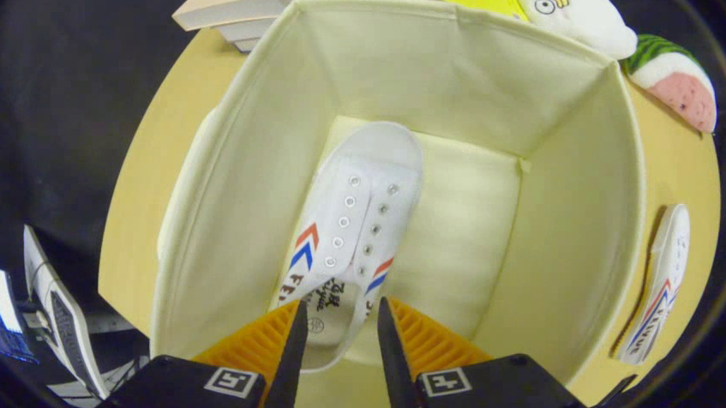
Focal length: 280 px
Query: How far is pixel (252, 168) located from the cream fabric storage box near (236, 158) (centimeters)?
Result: 1.7cm
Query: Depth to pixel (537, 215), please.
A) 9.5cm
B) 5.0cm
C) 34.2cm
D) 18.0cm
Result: D)
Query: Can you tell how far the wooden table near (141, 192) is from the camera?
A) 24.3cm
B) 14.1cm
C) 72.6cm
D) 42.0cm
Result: A)
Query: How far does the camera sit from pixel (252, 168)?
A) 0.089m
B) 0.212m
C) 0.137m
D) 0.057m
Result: C)
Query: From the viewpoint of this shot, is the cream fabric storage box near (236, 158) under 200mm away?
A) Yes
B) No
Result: A)
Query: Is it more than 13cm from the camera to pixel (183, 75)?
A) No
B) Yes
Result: B)
